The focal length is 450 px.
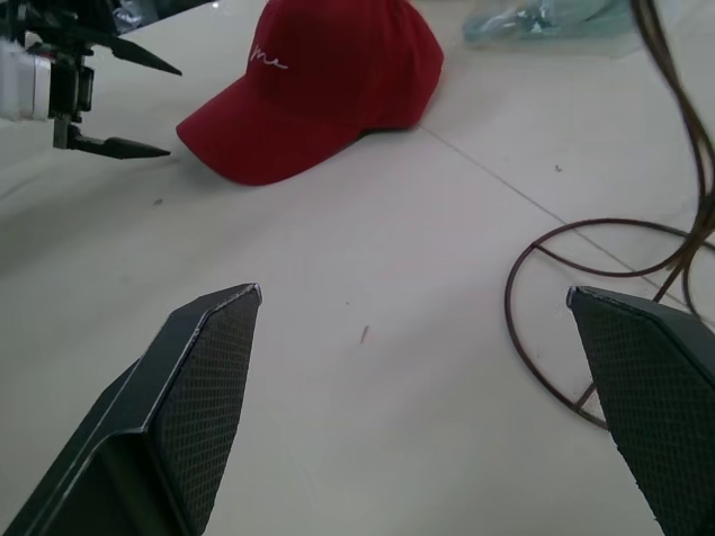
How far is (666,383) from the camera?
71 mm

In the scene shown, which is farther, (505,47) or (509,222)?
(505,47)

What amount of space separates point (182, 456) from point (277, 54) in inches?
15.49

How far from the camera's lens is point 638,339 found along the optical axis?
78 mm

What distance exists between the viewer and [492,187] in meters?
0.356

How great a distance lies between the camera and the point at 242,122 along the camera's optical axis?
40.7 centimetres

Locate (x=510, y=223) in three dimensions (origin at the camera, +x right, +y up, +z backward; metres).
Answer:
(0.112, 0.033, -0.325)

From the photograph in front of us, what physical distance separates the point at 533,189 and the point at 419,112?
0.139m

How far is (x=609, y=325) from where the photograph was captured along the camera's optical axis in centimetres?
8.8

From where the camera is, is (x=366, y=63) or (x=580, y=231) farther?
(x=366, y=63)

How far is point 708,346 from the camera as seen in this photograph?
6.8 cm

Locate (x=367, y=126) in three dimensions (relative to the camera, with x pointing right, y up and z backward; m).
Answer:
(0.009, 0.132, -0.413)

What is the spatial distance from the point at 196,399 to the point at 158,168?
0.408 m

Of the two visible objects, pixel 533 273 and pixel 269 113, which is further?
pixel 269 113

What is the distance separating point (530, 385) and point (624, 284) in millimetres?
99

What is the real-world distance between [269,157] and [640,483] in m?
0.372

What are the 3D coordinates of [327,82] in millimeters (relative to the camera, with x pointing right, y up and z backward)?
(-27, 165, -392)

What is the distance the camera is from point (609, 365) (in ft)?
0.287

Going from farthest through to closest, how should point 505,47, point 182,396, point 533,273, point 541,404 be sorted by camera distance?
1. point 505,47
2. point 533,273
3. point 541,404
4. point 182,396

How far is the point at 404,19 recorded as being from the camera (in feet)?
1.350

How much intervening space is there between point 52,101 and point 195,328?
36.7 centimetres

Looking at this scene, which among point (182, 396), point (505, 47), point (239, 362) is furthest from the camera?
point (505, 47)

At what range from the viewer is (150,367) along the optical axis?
0.065 metres
